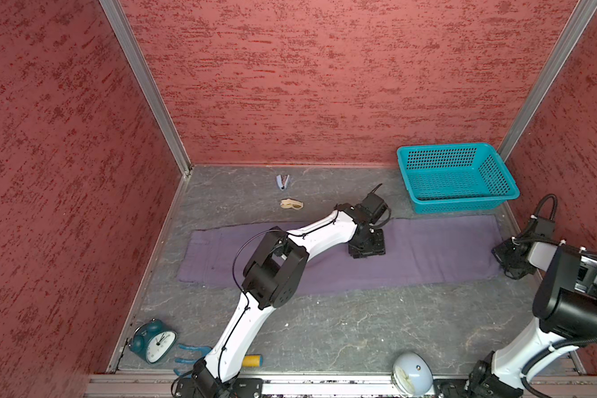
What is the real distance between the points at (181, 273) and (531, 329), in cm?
85.4
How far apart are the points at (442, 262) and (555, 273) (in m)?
0.475
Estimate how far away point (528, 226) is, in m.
0.821
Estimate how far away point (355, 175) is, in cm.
122.4
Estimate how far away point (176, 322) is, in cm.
86.8
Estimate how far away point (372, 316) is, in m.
0.881
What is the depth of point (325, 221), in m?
0.692
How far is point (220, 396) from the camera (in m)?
0.654
